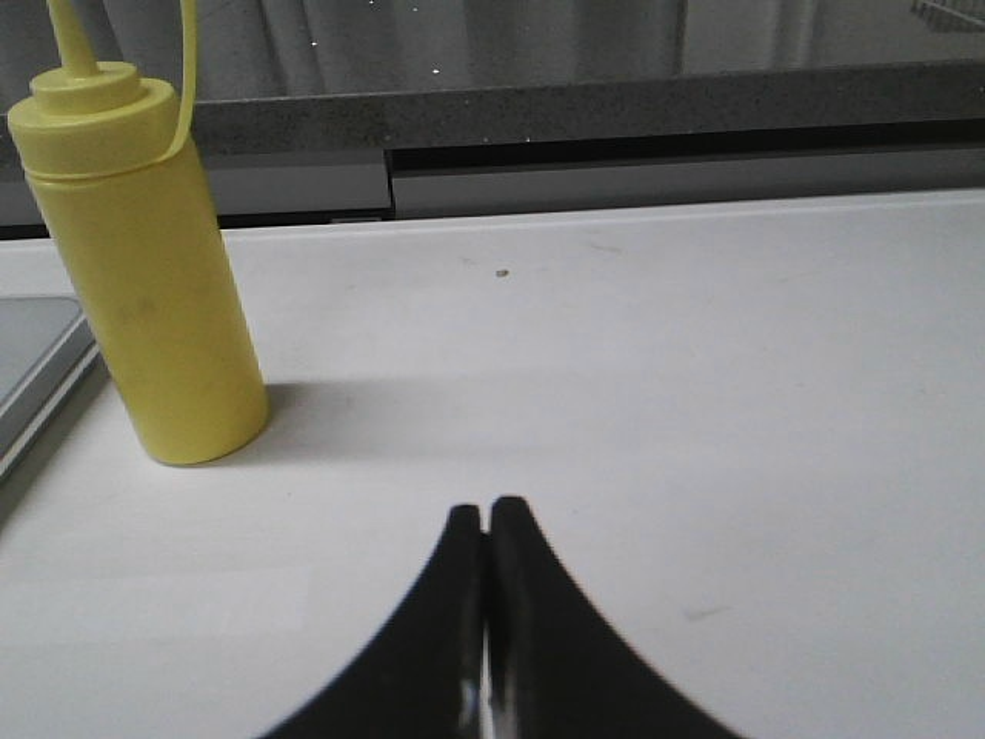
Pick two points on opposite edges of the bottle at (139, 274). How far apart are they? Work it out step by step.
True size ≈ 17.3 cm
Endpoints: (99, 61), (176, 463)
Size in pixels = √((176 - 99)² + (463 - 61)²) = 409 px
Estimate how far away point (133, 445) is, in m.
0.372
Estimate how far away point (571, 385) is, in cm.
39.4
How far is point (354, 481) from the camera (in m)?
0.343
